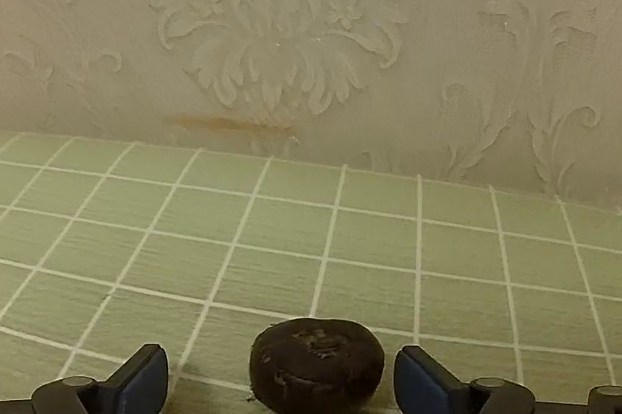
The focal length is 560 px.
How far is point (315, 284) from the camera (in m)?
0.211
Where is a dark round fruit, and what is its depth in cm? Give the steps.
Position in the image: (312, 371)
Opposite edges: (249, 371), (383, 371)
Size in pixels = 383 − 249 = 134 px
Real size ≈ 3.8 cm
Distance from the camera = focal length × real size / size in pixels = 560 × 3.8 / 134 = 15.9 cm
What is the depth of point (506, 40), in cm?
25.1
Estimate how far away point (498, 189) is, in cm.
26.9
